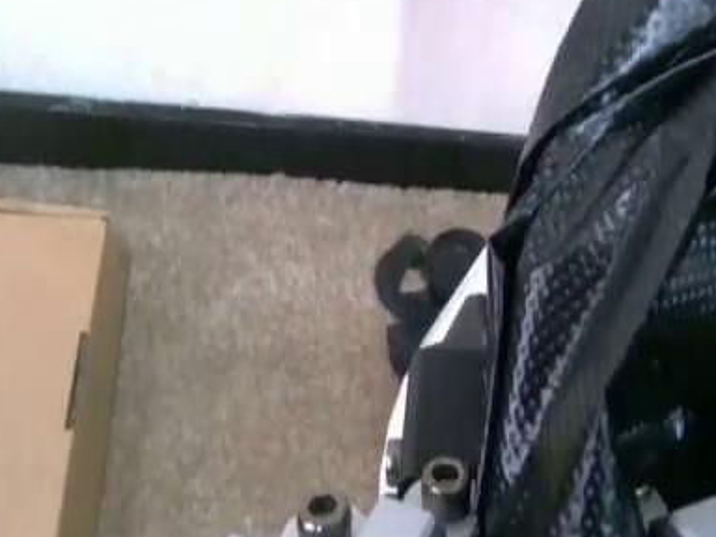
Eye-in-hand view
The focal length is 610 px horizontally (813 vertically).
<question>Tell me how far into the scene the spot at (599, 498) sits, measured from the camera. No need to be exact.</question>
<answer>Approximately 0.07 m.</answer>
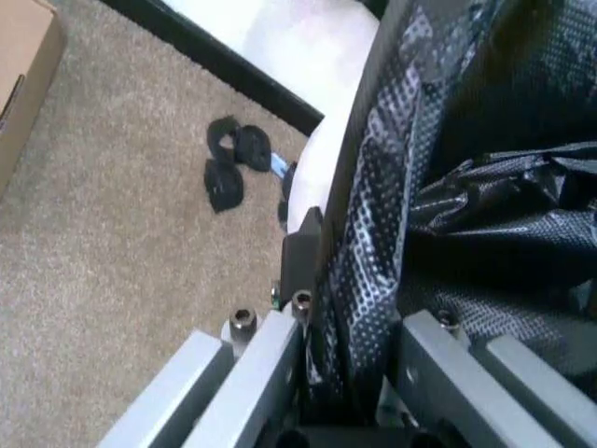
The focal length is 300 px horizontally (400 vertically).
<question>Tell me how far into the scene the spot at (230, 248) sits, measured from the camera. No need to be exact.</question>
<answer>Approximately 0.46 m.</answer>
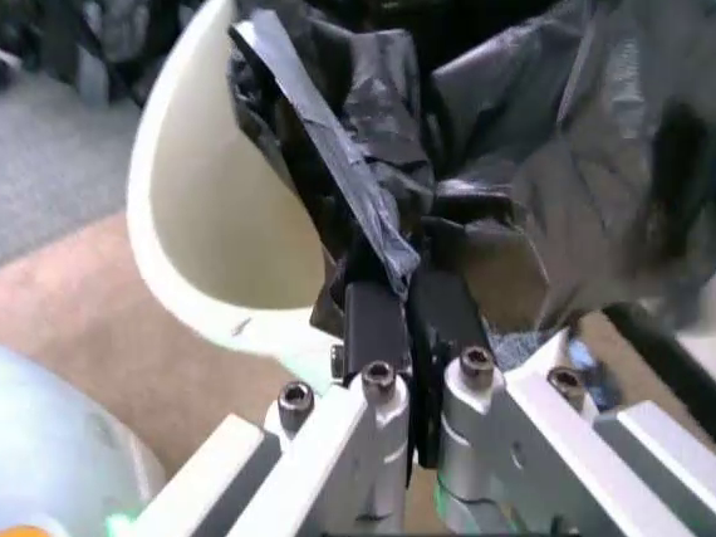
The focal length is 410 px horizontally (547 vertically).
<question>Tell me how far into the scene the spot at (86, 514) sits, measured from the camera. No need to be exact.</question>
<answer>Approximately 0.27 m.</answer>
